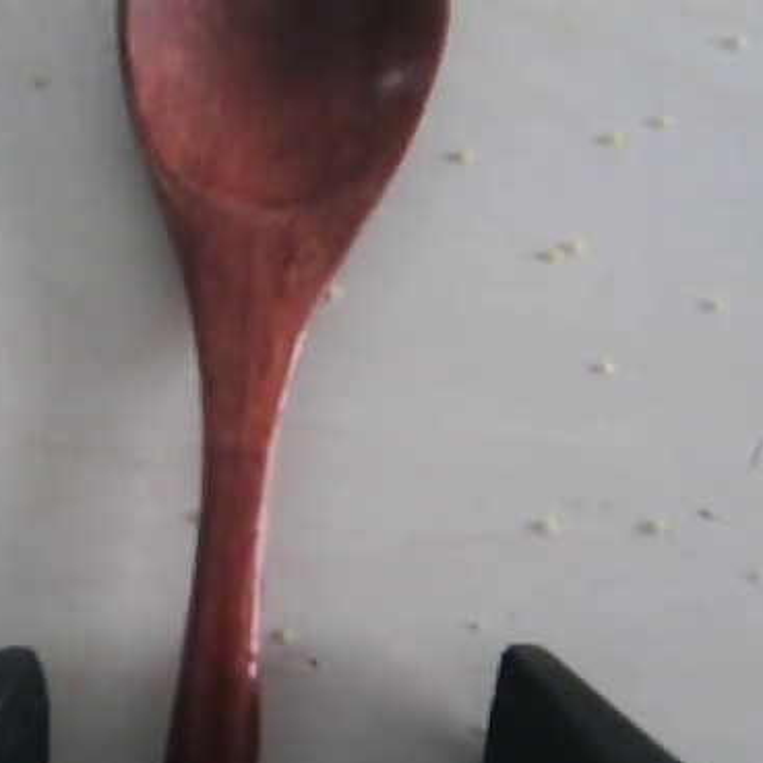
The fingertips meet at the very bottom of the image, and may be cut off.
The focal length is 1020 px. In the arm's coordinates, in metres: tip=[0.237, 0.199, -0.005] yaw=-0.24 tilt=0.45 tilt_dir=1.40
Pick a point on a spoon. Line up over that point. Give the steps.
Spoon: at (276, 108)
Going straight down, the gripper lands at: (273, 723)
Gap right in the image: about -0.001 m
Gap up in the image: about 0.073 m
Image right, in the arm's axes = (cos(yaw), sin(yaw)) = (cos(-0.24), sin(-0.24)) = (0.971, -0.238)
Image up, in the arm's axes = (-sin(yaw), cos(yaw)) = (0.238, 0.971)
Move = gap right * image right + gap up * image up = -0.001 * (0.971, -0.238) + 0.073 * (0.238, 0.971) = (0.016, 0.071) m
Target = tip + move = (0.237, 0.199) + (0.016, 0.071) = (0.253, 0.270) m
Distance to move = sqrt(0.016^2 + 0.071^2) = 0.073 m
Lined up before the move (within 0.02 m)? 0.073 >= 0.02, so no
